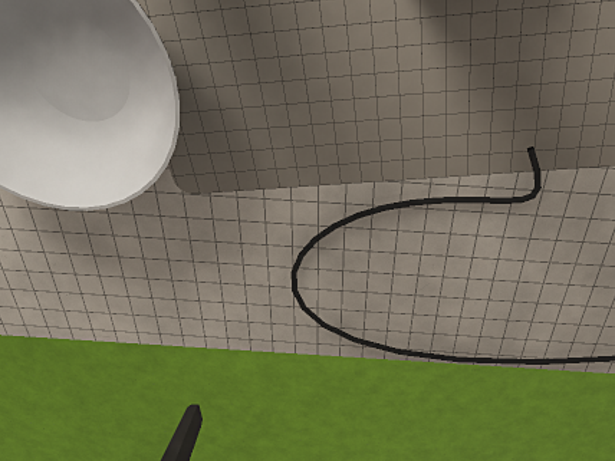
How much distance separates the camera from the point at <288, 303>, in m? 0.490 m
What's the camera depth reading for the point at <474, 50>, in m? 0.345 m
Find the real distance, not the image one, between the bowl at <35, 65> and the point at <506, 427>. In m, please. 1.966 m
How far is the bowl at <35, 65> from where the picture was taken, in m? 0.396 m
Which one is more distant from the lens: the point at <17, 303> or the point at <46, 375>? the point at <46, 375>
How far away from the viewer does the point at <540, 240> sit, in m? 0.416 m
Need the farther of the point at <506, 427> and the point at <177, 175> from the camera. the point at <506, 427>
